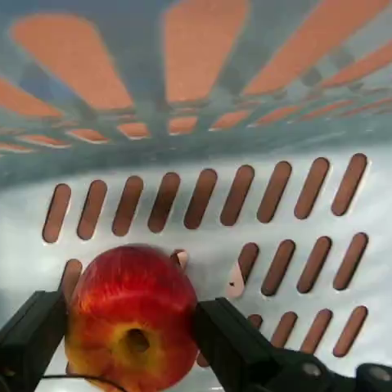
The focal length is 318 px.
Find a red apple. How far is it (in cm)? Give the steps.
Pixel: (130, 287)
Opposite edges: (68, 318), (190, 318)
Size in pixels = 190 - 68 = 122 px
Physical size ≈ 5.3 cm
Depth = focal length * physical size / size in pixels = 318 * 5.3 / 122 = 13.8 cm
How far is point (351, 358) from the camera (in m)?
0.20
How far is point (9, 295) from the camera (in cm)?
19.8
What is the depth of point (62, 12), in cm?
3.5
